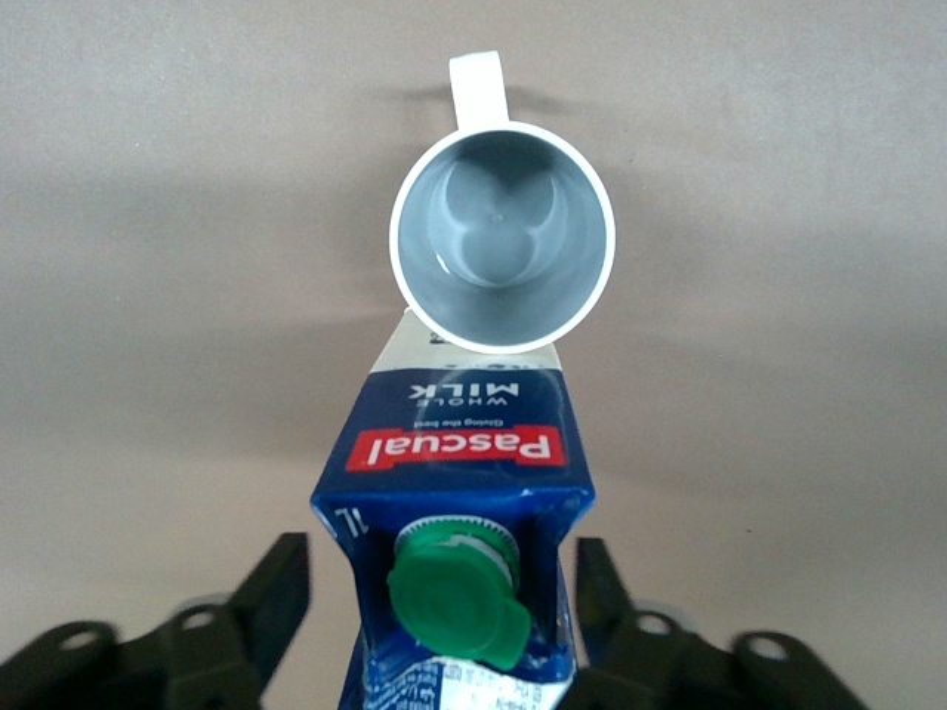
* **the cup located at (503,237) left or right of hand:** right
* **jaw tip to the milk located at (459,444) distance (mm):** 42
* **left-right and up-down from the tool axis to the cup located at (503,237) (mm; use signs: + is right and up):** [23, 114]
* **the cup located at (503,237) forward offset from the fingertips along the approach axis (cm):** 14.4
